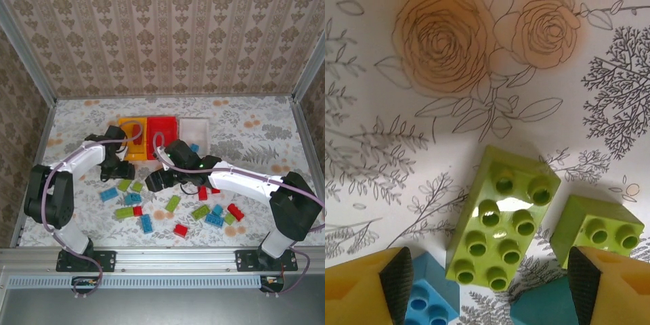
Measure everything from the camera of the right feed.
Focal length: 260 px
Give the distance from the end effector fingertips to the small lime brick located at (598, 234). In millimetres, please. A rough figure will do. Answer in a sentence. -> The gap from the gripper tips to the small lime brick located at (598, 234) is around 58 mm.
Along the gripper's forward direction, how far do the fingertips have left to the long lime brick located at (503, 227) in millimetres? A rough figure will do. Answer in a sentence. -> To be level with the long lime brick located at (503, 227), the gripper must still advance 22 mm.
